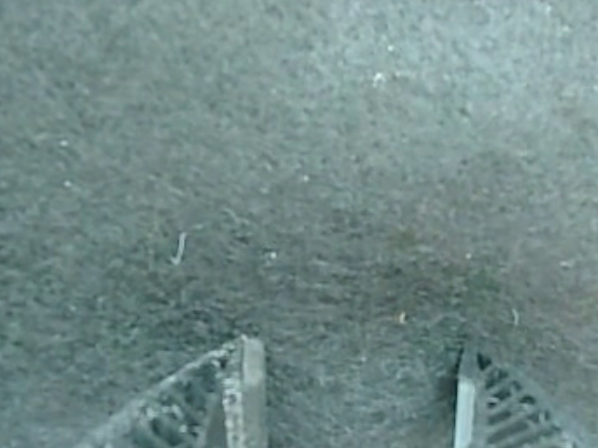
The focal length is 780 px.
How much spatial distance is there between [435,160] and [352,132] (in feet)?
0.055

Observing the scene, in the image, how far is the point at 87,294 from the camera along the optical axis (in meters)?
0.150

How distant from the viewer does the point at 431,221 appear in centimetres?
14.9

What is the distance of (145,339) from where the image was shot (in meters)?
0.149

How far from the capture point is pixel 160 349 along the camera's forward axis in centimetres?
14.9

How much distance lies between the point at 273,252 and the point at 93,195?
1.42 inches

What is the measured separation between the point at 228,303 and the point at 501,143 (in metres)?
0.060

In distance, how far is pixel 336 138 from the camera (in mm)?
150

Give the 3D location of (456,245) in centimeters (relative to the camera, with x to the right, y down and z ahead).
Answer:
(3.0, 0.4, 14.9)

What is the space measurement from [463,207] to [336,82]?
34mm

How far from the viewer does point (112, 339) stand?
0.491ft

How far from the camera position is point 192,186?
15.1 cm

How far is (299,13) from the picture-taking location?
152mm

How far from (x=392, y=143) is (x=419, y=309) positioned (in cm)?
3.3

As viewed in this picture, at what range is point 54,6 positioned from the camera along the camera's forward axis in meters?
0.151

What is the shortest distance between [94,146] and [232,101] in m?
0.028

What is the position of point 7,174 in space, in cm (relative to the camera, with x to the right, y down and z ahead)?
(-5.5, -0.9, 15.2)

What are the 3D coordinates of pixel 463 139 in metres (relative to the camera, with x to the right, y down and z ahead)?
(0.031, -0.016, 0.148)
